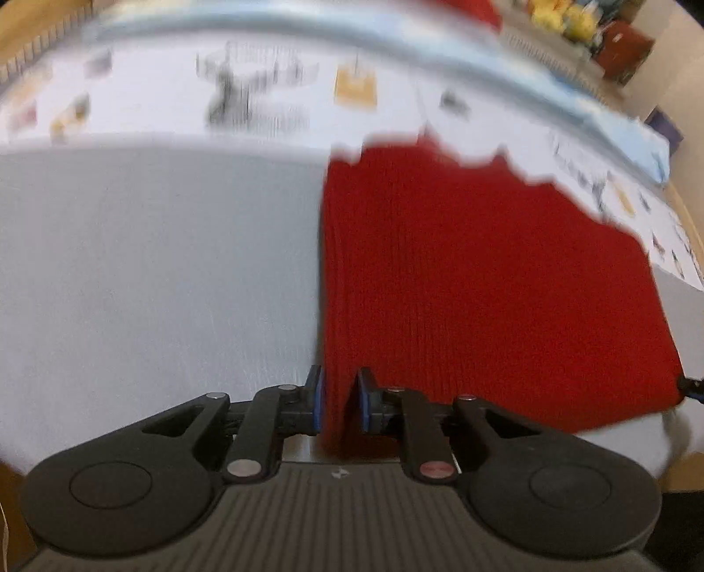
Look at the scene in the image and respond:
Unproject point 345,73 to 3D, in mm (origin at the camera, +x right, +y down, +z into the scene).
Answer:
(3, -337, 424)

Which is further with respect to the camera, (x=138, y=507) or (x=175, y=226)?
(x=175, y=226)

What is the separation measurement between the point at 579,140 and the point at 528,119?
0.198 m

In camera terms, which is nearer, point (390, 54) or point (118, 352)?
point (118, 352)

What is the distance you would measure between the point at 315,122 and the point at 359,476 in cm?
37.5

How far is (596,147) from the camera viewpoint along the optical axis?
0.601 metres

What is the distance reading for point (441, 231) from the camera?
0.263m

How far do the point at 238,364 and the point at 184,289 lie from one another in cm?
7.2

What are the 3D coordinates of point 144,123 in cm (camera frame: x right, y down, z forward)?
(-23.3, -19.9, 29.7)

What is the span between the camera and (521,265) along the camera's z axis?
0.877ft

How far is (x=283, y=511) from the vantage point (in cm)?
5.0

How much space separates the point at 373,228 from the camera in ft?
0.834

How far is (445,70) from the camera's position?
53.2 centimetres

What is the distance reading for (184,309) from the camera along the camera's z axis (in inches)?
8.73

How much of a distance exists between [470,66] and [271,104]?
1.696ft

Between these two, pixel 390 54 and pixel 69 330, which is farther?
pixel 390 54

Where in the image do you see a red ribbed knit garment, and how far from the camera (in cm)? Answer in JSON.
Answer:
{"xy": [484, 281], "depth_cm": 24.9}

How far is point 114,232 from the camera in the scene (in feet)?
0.763
